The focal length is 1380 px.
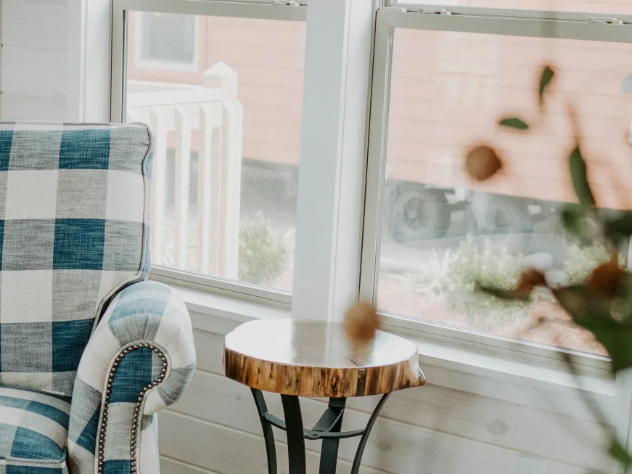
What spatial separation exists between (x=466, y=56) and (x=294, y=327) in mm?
704

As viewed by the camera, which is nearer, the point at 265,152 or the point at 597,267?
the point at 597,267

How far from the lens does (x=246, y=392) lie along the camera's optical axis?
3.40m

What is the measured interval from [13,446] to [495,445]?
1.09 m

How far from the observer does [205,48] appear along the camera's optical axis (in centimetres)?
360

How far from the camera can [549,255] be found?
3016 mm

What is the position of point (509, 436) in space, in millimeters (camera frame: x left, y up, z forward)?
(-412, -428, 2985)

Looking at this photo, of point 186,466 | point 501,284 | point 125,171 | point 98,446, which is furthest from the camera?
point 186,466

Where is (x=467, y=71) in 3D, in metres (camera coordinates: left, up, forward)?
(-0.33, 0.36, 3.10)

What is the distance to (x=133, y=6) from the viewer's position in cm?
373

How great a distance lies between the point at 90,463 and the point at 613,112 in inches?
50.3

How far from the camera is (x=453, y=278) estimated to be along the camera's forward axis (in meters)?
3.14

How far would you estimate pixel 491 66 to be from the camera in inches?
121

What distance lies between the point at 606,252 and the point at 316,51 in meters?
2.47

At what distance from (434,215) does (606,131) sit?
1.44ft

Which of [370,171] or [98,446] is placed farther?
[370,171]

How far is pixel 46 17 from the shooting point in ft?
12.6

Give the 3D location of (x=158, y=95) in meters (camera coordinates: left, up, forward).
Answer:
(0.42, 0.38, 3.70)

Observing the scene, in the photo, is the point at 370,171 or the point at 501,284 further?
the point at 370,171

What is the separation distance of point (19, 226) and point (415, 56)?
0.97 m

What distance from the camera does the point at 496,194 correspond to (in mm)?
3073

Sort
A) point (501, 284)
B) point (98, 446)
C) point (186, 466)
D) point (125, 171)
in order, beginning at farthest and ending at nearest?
point (186, 466)
point (125, 171)
point (98, 446)
point (501, 284)

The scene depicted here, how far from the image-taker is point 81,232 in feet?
9.60
